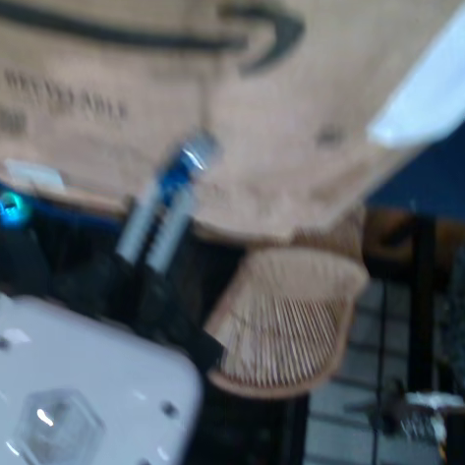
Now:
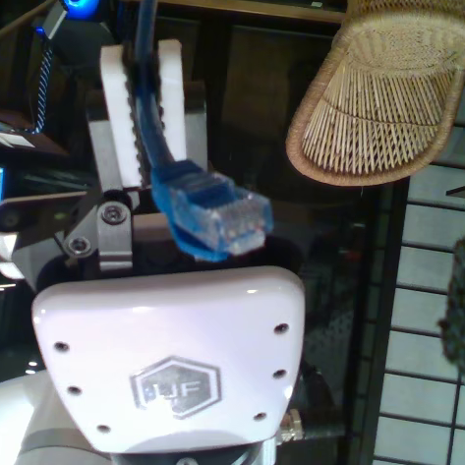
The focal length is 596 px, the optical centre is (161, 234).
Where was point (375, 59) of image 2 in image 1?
[276, 283]
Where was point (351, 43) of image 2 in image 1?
[255, 268]
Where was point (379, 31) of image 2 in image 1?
[280, 261]
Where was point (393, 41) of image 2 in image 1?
[291, 268]
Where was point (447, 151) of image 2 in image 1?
[343, 369]
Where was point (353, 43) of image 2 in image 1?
[257, 268]
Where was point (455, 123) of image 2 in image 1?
[349, 343]
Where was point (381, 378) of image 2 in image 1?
out of view
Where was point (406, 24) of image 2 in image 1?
[301, 254]
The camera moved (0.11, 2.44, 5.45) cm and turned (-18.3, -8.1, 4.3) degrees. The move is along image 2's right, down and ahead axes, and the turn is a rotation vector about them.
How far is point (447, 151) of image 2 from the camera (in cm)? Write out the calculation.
In image 1: (343, 369)
Lens distortion: small
Without the rotation = (343, 369) rotated by (18.3, 8.1, -4.3) degrees = (439, 160)
Shift in y = 160 - 151 = 9 px, too small to triangulate
Estimated depth ≈ 228.0 cm
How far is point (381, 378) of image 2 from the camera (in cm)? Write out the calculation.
In image 1: out of view, so can't triangulate
Estimated depth ≈ 228.3 cm
